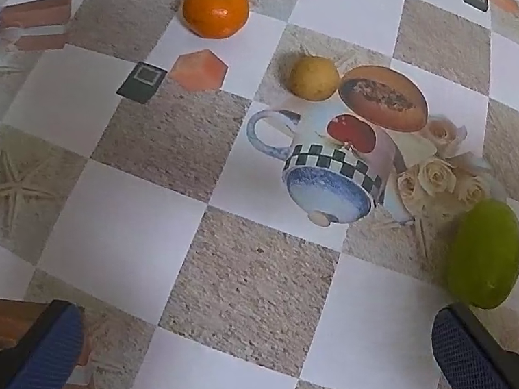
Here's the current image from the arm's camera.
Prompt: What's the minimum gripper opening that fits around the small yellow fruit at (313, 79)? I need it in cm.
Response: Approximately 2.5 centimeters.

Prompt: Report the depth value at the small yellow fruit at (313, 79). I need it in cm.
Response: Approximately 20.8 centimeters.

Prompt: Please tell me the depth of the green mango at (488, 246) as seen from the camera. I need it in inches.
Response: Approximately 6.5 inches.

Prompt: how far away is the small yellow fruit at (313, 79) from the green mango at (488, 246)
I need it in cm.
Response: Approximately 11.8 centimeters.

